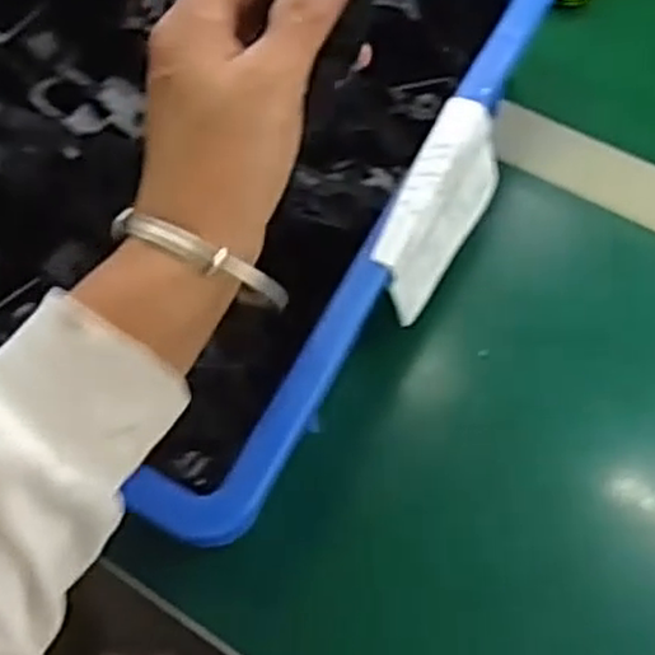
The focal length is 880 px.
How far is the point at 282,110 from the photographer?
0.309 m

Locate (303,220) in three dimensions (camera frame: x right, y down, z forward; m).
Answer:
(-0.011, -0.050, 0.413)

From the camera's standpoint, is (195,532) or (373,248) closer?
(195,532)

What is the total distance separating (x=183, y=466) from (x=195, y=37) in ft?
0.548

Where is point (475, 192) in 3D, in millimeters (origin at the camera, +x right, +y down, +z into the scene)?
(76, -70, 452)

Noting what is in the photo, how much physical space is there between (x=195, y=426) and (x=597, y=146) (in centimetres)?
29.0

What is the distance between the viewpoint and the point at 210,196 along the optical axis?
0.300 metres

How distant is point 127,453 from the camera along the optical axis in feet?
1.027

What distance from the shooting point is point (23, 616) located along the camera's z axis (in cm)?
28.3

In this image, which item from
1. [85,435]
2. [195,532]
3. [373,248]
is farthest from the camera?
[373,248]

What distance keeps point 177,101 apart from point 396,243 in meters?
0.126

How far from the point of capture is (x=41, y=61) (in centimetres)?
41.4

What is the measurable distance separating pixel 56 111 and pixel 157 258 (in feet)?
0.535

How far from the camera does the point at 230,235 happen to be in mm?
303

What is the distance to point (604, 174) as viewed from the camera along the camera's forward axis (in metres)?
0.504

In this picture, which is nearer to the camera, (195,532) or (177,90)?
(177,90)

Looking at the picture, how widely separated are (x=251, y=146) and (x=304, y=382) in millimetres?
103

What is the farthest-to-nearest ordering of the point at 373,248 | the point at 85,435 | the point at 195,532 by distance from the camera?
the point at 373,248 → the point at 195,532 → the point at 85,435

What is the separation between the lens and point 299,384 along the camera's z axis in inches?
14.18

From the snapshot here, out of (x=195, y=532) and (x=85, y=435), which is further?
(x=195, y=532)

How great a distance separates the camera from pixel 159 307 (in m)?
0.298

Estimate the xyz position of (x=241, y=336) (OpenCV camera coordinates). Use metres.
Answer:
(-0.038, 0.004, 0.389)
